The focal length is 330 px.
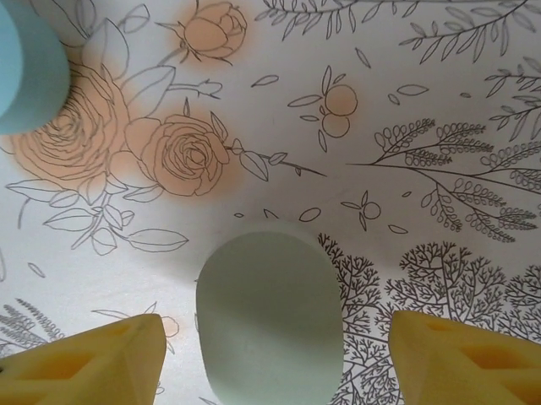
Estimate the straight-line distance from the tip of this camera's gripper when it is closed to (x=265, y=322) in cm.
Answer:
0.8

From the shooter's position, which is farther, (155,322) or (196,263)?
(196,263)

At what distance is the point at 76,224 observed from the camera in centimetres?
11.3

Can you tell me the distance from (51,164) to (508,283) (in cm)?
16.0

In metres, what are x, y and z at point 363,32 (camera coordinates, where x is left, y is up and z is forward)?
(-0.027, 0.052, 0.100)

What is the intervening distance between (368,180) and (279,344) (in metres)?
0.057

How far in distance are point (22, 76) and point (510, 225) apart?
0.490 feet

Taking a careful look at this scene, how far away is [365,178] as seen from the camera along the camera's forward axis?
0.351ft

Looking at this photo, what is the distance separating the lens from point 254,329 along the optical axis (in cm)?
8.7

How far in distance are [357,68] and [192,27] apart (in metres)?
0.053

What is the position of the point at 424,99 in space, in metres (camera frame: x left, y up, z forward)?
(-0.047, 0.032, 0.102)

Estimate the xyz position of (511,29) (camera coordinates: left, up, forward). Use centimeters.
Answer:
(-7.2, 5.2, 9.8)

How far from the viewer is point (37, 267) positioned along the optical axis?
0.117 metres

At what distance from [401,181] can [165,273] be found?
0.086m

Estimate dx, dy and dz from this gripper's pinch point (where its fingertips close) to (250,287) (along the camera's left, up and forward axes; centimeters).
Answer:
(0.7, 1.3, -0.7)

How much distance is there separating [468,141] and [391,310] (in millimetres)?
61

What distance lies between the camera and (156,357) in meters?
0.089

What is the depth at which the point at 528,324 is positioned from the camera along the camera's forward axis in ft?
0.371

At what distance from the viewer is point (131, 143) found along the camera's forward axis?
108mm

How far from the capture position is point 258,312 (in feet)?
0.284

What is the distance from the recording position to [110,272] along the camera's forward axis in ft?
0.380

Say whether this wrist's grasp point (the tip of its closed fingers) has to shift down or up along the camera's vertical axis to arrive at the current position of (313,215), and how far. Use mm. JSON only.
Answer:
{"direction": "up", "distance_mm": 31}

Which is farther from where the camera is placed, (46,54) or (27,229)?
(27,229)

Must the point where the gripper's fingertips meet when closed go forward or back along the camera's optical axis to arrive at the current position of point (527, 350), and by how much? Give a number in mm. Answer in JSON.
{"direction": "back", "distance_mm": 27}
